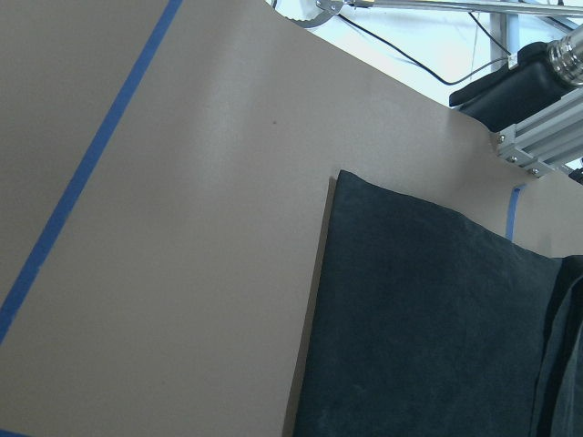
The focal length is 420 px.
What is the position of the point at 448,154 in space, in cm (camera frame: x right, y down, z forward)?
(16.7, -7.1, 45.3)

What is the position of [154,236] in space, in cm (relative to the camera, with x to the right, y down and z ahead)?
(-10.2, 1.1, 31.4)

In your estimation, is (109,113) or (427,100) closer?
(109,113)

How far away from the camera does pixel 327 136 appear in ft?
1.31

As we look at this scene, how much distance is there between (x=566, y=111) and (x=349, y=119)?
8.20 inches

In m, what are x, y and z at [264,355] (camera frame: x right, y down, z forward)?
(-0.021, 0.102, 0.321)

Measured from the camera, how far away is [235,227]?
34.0cm

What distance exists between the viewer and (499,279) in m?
0.43

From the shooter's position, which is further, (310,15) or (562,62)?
(310,15)

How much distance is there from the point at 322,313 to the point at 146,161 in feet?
0.60

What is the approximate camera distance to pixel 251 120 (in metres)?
0.37

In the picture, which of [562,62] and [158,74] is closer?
[158,74]

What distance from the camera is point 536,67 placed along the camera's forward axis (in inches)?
16.99

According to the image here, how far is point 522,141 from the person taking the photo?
45.0cm

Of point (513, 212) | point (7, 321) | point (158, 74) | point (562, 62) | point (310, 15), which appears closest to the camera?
point (7, 321)

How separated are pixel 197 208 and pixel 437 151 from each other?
0.26 m

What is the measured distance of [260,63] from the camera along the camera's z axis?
15.46 inches

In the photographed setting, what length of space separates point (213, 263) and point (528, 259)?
13.19 inches

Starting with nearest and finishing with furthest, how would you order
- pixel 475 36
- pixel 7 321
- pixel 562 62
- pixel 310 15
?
1. pixel 7 321
2. pixel 562 62
3. pixel 310 15
4. pixel 475 36

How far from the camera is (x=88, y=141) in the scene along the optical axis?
315 millimetres

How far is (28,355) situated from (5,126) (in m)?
0.16

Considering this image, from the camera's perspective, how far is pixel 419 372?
1.179 feet

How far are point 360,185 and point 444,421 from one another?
0.703 feet
